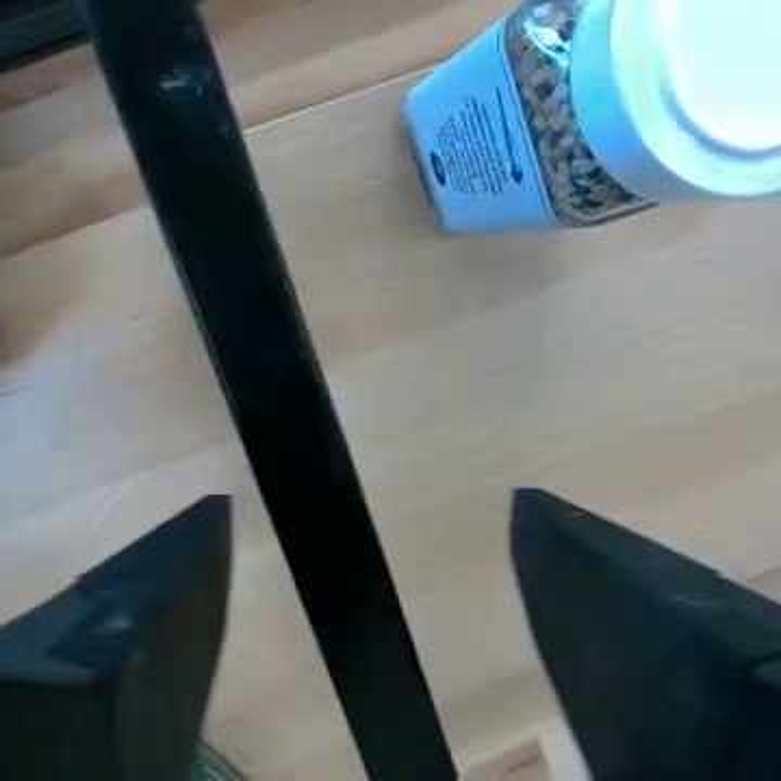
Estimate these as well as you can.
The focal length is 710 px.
Getting the TCP in line with the white-capped blue-labelled spice jar near <643, 109> takes 3.9 cm to the right and 6.0 cm up.
